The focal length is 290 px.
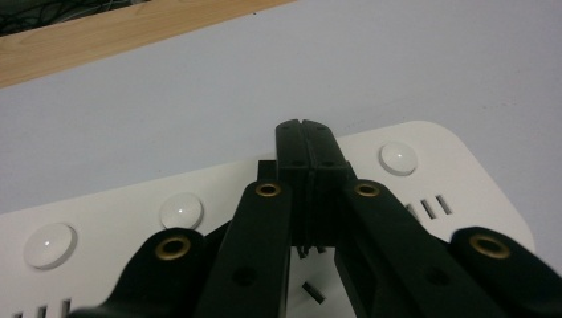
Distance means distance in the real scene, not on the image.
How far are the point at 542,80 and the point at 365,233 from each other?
21.6 cm

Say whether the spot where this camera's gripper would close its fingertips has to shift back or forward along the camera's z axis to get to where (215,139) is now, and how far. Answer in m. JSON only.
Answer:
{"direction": "forward", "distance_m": 0.049}

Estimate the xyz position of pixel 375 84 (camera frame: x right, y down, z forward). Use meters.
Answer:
(0.062, -0.049, 0.189)

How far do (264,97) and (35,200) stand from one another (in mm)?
130

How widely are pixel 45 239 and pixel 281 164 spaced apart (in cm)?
8.1

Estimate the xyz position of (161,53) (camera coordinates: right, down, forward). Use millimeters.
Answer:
(-83, -73, 198)

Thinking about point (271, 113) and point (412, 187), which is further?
point (271, 113)

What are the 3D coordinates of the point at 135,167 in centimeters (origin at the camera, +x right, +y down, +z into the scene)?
(-7.6, 0.4, 15.0)

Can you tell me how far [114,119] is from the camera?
0.166 metres

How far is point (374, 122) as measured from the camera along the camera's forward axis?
170 mm

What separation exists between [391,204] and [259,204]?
3.2cm

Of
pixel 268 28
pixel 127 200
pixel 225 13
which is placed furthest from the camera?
pixel 225 13

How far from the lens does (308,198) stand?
3.23 inches

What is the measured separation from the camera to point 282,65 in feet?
0.646

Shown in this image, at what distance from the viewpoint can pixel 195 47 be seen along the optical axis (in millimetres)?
204

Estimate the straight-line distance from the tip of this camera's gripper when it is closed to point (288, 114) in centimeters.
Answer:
6.8

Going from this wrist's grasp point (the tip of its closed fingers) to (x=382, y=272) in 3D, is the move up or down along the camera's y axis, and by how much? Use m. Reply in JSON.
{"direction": "down", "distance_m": 0.020}

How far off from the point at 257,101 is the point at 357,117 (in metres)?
0.061

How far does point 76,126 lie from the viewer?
16.3 centimetres

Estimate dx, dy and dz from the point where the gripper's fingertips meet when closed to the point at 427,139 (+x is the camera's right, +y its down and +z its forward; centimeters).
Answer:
(5.2, -1.0, 1.0)

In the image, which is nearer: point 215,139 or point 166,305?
point 166,305

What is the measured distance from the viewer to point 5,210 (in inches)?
5.33

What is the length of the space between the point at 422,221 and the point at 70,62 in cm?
25.9

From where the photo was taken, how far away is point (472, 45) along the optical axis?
213mm

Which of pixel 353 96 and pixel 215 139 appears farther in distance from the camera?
pixel 353 96

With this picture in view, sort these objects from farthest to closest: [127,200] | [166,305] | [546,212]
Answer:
[546,212] → [127,200] → [166,305]

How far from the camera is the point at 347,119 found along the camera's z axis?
6.75 inches
